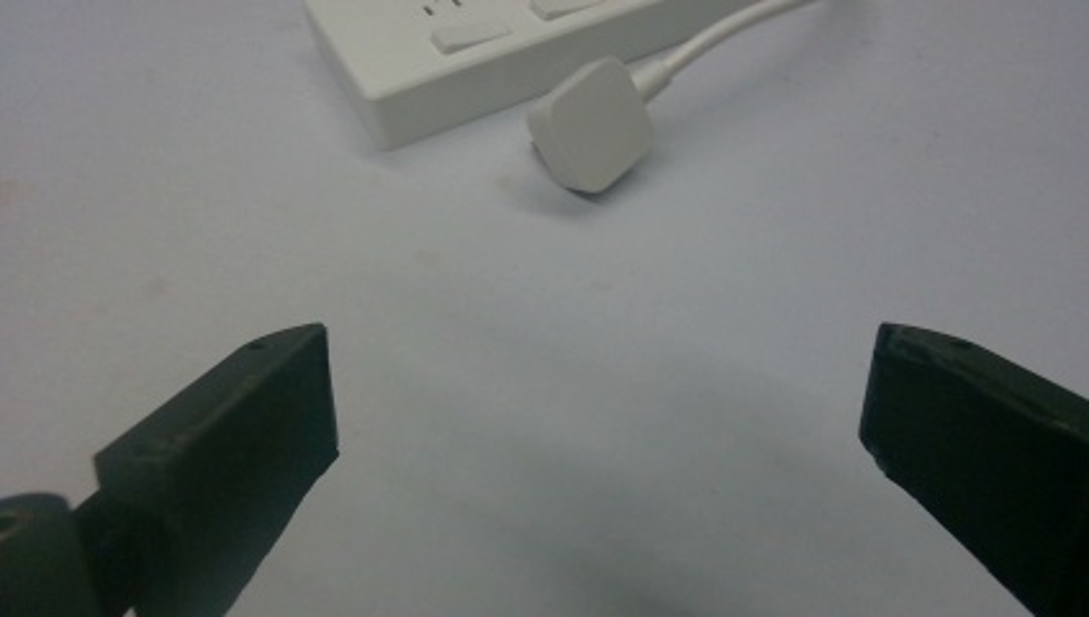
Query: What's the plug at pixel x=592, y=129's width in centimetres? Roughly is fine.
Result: about 4 centimetres
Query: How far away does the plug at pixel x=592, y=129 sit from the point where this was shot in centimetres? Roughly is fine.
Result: about 18 centimetres
